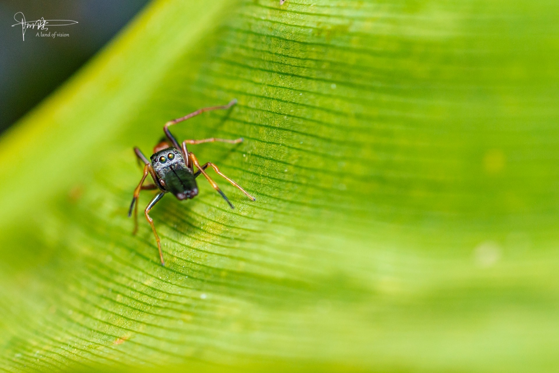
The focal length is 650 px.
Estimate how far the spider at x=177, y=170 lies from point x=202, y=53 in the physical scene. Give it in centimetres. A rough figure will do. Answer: 1 centimetre.
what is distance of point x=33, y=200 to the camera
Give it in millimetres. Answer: 54 millimetres.
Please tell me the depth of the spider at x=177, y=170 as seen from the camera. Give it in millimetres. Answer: 49 millimetres.
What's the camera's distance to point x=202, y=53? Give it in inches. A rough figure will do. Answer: 2 inches.
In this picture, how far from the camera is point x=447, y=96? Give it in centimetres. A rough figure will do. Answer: 4 centimetres.
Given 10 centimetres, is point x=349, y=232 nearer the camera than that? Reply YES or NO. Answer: YES.
